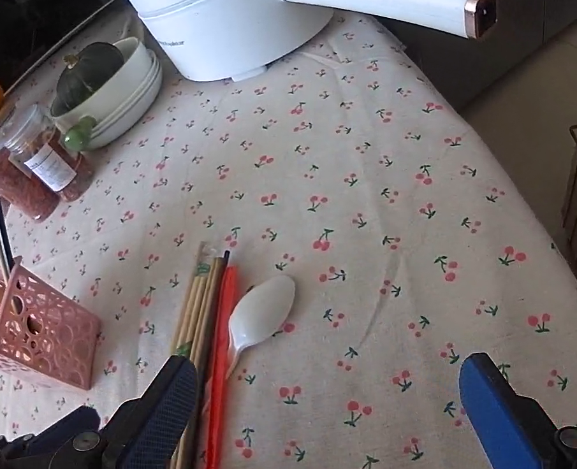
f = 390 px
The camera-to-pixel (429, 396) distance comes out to 186 millimeters.
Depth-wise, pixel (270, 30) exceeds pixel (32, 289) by 122 millimeters.
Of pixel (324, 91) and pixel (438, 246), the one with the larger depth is pixel (324, 91).
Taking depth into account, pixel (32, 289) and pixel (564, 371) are 352 millimeters apart.
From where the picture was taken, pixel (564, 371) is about 160 millimeters away.
